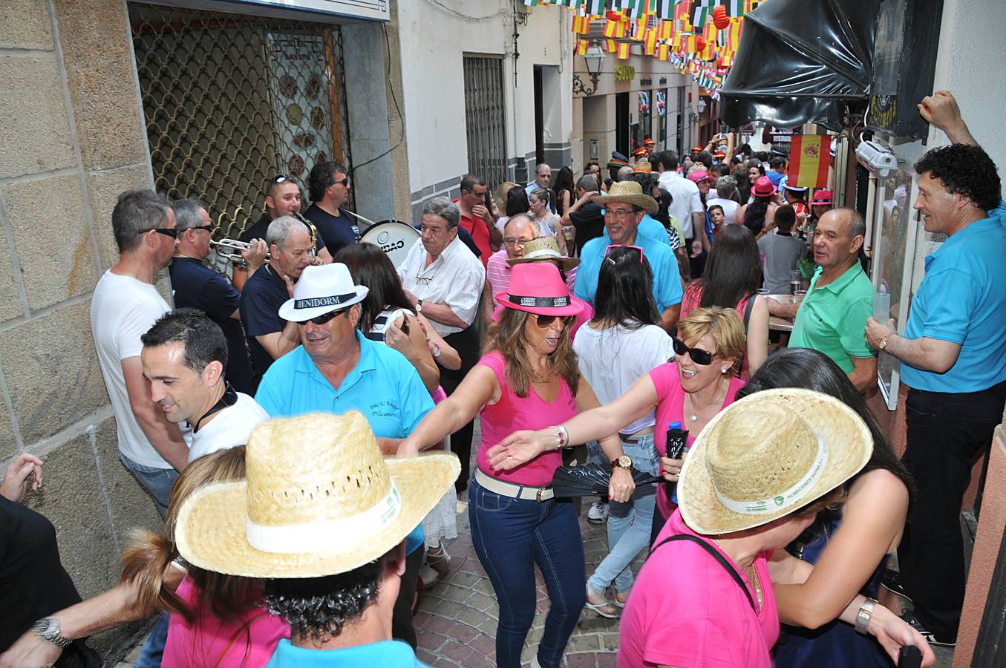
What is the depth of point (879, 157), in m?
4.938
